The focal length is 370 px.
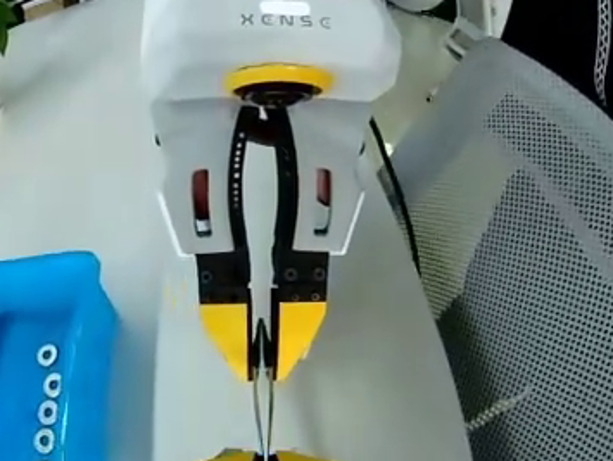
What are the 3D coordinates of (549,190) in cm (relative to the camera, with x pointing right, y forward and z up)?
(16.9, 21.2, 3.4)

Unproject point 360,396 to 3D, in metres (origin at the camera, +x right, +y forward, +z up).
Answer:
(0.032, 0.189, -0.091)

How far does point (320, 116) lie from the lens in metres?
0.137

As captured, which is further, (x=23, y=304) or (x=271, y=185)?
(x=271, y=185)

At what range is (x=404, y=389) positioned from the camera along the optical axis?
0.193 metres

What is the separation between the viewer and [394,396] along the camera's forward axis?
0.622ft

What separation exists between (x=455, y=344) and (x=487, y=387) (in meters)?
0.044

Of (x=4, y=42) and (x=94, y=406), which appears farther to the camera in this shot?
(x=4, y=42)

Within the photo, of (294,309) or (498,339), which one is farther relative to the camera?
(498,339)

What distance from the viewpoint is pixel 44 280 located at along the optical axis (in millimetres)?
177

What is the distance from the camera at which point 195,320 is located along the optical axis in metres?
0.212

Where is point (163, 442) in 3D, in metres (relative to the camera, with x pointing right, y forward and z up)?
(-0.075, 0.158, -0.111)

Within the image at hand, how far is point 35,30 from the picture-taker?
2.856 feet

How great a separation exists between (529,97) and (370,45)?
21.8 centimetres

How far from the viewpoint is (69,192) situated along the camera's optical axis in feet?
0.936

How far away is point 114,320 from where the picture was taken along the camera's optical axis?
20.1cm

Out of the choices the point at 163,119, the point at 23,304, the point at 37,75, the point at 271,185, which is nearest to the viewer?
the point at 163,119

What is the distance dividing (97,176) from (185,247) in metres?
0.225

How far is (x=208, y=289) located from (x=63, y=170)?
27.5 cm

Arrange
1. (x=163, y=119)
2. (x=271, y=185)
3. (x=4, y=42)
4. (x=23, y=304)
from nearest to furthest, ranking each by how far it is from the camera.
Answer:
(x=163, y=119)
(x=23, y=304)
(x=271, y=185)
(x=4, y=42)

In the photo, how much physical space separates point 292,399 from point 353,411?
0.035m

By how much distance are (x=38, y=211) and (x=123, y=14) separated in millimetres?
839

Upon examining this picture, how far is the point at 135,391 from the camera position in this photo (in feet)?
0.578
